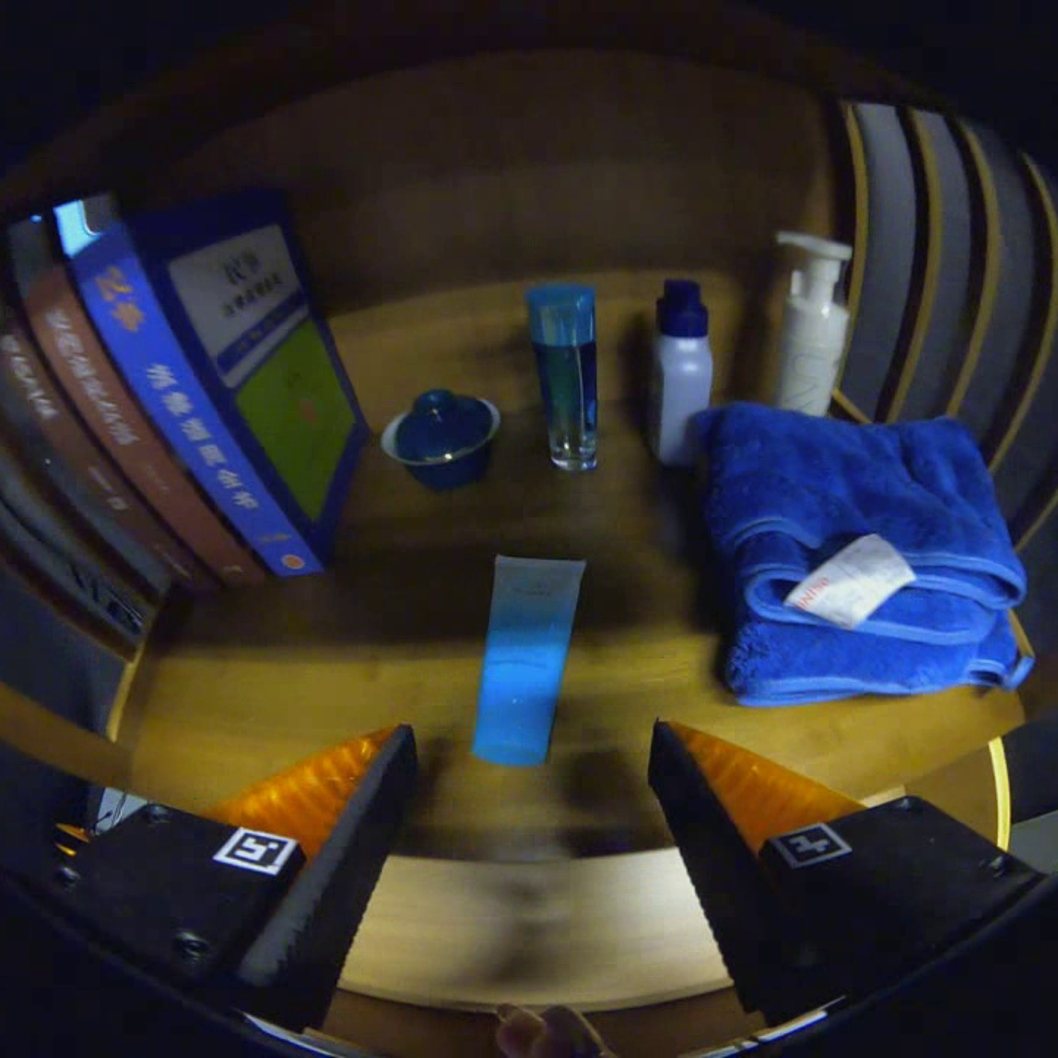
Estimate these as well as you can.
**Question:** Right or left? Which way must the white pump bottle be moved for it to appear horizontally centred in the photo?
**Answer:** left

**Question:** Would you say the light blue tube is wider than 20 millimeters? True or false?
**Answer:** true

**Question:** Compared to the light blue tube, is the small blue lidded bowl at x=443, y=437 down or up on screen?
**Answer:** up

**Question:** To reach the folded blue towel at x=860, y=551, which vertical direction in the picture must the white pump bottle travel?
**Answer:** down

**Question:** With the dark blue cap at x=682, y=310 as the reference, is the folded blue towel at x=860, y=551 to its left or right in the image?
**Answer:** right

**Question:** Looking at the frame, which way is the light blue tube from the dark blue cap at x=682, y=310, up or down?
**Answer:** down

